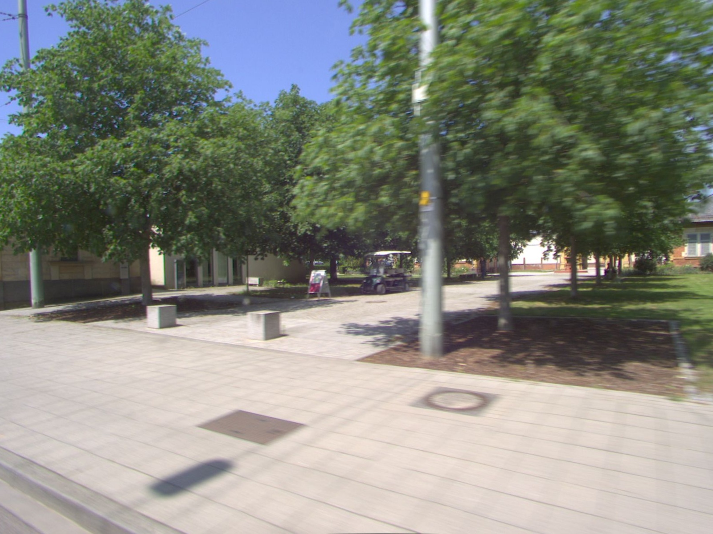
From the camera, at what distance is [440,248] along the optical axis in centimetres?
659

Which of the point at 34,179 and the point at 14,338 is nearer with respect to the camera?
the point at 14,338

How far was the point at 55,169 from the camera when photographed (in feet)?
37.1

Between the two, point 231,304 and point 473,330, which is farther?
point 231,304

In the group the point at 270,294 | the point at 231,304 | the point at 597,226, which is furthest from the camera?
the point at 270,294

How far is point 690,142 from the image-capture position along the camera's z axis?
450 cm

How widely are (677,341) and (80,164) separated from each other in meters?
14.6

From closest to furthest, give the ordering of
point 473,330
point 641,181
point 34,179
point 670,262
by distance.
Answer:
point 641,181, point 473,330, point 34,179, point 670,262

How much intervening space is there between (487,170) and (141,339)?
23.6ft

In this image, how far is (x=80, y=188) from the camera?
12.7 m

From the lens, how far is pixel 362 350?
23.7 ft

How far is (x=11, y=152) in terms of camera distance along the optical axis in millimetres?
11839

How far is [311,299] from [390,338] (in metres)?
9.61

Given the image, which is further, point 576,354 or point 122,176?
point 122,176

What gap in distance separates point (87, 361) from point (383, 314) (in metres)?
6.98

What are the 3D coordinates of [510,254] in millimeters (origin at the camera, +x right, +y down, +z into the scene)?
(2854, -219, 7970)

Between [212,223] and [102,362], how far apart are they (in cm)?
622

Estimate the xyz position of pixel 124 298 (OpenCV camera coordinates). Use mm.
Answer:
(-9261, 1233, 18046)

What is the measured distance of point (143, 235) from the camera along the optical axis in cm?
1307

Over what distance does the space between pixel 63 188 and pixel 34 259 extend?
21.7ft

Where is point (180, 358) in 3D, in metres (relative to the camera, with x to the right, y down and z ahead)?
(-2.75, 1.38, 7.01)

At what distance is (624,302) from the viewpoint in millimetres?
13454

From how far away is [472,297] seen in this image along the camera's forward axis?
55.9ft
